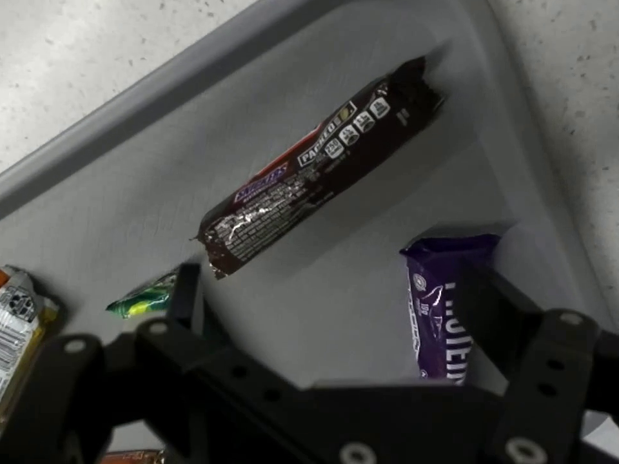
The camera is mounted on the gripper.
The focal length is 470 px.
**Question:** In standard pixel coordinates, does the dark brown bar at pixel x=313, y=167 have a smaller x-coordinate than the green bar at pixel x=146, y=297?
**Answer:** no

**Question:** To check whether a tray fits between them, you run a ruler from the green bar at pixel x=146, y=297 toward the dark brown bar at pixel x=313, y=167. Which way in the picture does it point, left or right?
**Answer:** right

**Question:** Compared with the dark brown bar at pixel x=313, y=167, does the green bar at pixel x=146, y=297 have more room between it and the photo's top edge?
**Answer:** yes

